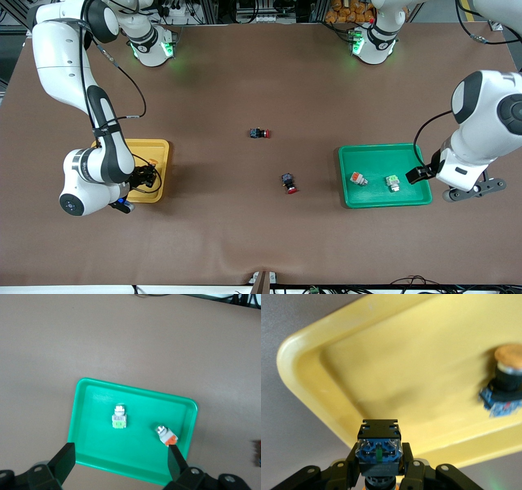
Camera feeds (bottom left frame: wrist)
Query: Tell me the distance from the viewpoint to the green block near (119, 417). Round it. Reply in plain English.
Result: The estimated depth of the green block near (119, 417) from the camera is 43cm.
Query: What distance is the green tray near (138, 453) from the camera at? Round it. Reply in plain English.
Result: The green tray near (138, 453) sits 46cm from the camera.
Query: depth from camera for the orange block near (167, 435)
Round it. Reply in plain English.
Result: From the lens, the orange block near (167, 435) is about 42cm away.
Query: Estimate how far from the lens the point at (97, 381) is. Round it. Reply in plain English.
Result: The point at (97, 381) appears at a camera distance of 44cm.
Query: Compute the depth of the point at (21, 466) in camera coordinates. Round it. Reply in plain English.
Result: As far as I can tell, the point at (21, 466) is 50cm from the camera.
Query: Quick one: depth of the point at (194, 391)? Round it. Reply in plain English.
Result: Seen from the camera, the point at (194, 391) lies at a depth of 44cm.
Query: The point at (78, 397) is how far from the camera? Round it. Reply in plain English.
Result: The camera's distance to the point at (78, 397) comes out to 45cm.
